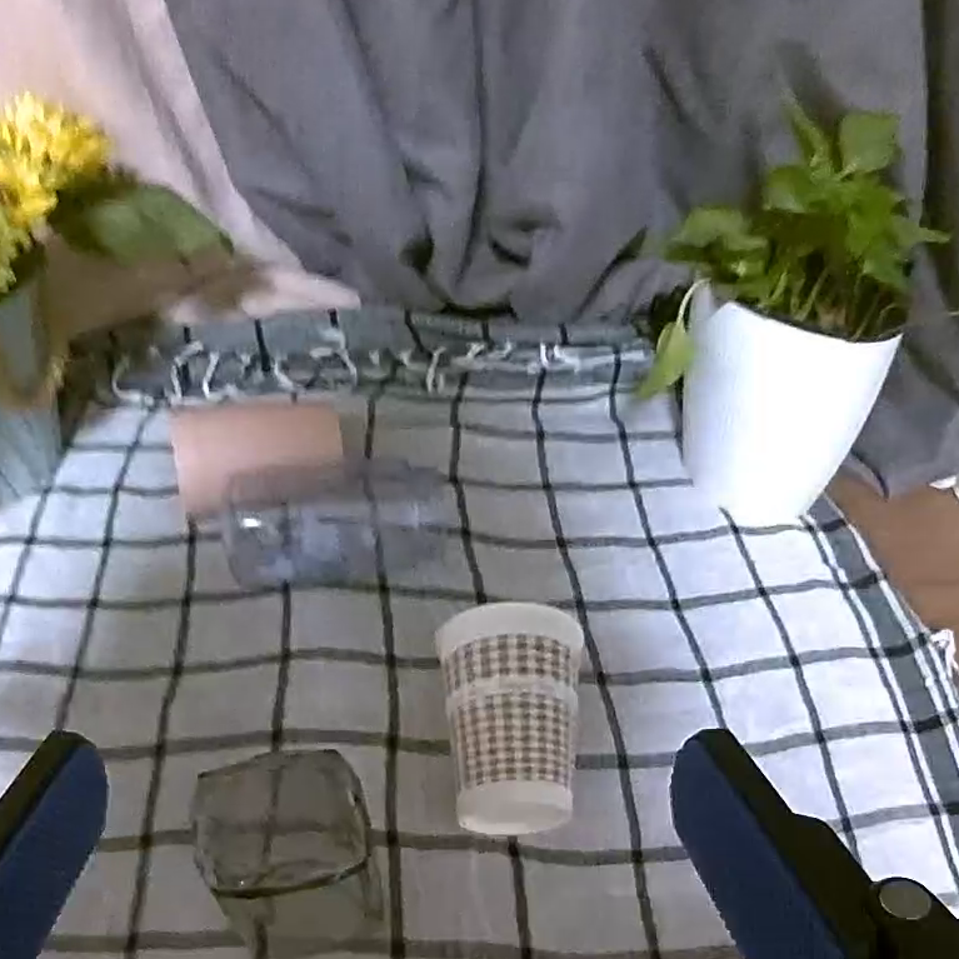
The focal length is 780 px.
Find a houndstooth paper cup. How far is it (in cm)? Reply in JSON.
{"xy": [512, 663], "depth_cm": 33.2}
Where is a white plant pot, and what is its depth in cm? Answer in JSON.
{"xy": [775, 398], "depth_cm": 40.3}
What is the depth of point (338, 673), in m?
0.406
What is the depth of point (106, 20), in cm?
43.2
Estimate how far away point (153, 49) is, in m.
0.479
